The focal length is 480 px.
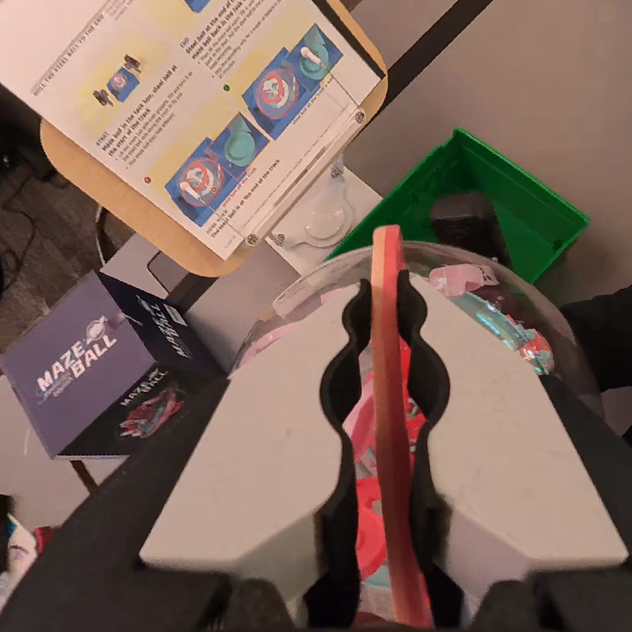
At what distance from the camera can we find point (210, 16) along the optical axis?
0.533 metres

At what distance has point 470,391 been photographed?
0.087 meters

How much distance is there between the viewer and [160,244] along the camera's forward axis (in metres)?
0.581

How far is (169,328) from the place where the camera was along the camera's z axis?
713 mm

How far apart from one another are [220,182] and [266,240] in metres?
0.218

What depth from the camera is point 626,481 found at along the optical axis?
0.066 metres

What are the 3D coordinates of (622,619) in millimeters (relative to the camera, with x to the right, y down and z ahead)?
(36, 36, 51)

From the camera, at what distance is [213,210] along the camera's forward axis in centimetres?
57.8

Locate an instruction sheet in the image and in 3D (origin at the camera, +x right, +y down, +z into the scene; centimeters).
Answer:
[109, 5], at (-19.2, -30.1, 52.2)

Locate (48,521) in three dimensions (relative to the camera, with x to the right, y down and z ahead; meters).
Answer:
(-0.388, 0.312, 0.789)

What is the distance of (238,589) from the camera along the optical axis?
2.39 inches

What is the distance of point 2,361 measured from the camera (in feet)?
2.238

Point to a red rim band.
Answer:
(387,380)
